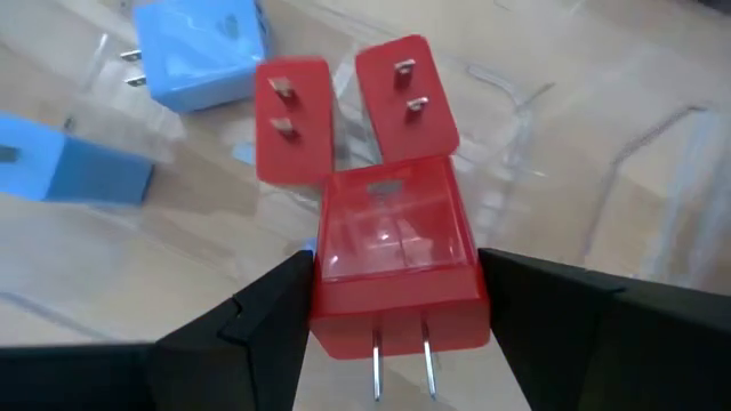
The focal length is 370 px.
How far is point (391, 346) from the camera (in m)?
0.102
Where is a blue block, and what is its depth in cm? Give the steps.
Pixel: (203, 35)
Edge pixels: (143, 62), (268, 38)
Span in pixels = √((268 − 143)² + (62 − 38)²) = 127 px
Real span ≈ 5.7 cm
Depth = focal length × real span ÷ span in pixels = 370 × 5.7 ÷ 127 = 16.6 cm
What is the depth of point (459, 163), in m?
0.190
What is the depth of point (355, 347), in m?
0.102
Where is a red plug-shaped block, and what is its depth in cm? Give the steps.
Pixel: (402, 90)
Edge pixels: (369, 114), (443, 89)
Span in pixels = √((443 − 369)² + (114 − 89)²) = 78 px
Real span ≈ 2.8 cm
Depth = focal length × real span ÷ span in pixels = 370 × 2.8 ÷ 78 = 13.3 cm
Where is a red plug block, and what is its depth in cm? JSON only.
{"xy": [400, 295], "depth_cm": 9.1}
